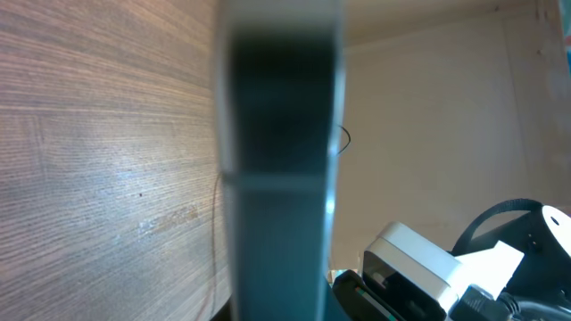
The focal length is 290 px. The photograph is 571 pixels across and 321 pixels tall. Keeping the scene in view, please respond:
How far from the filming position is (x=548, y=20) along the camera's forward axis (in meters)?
0.808

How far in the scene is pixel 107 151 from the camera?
0.737 ft

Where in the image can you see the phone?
(278,152)

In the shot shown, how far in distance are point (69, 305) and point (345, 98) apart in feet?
2.919

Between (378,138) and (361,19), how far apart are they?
36.2 centimetres

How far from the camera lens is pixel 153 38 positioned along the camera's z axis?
29.6cm

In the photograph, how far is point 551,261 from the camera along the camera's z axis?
0.155m

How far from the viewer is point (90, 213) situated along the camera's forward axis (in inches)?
8.02

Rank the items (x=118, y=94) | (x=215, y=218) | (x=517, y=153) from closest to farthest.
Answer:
(x=118, y=94)
(x=215, y=218)
(x=517, y=153)

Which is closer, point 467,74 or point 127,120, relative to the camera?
point 127,120

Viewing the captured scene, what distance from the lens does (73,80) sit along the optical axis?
0.677 feet

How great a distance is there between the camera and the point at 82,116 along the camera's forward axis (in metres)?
0.208

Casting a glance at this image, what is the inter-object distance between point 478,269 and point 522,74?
3.214 ft

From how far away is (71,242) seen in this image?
0.189 meters

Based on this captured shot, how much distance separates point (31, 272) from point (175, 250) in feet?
0.412

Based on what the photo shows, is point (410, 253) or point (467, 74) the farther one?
point (467, 74)

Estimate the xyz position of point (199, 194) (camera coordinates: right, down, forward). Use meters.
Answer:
(-0.101, 0.039, 0.336)

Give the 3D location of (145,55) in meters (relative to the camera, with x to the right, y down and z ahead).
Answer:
(-0.138, -0.104, 0.282)
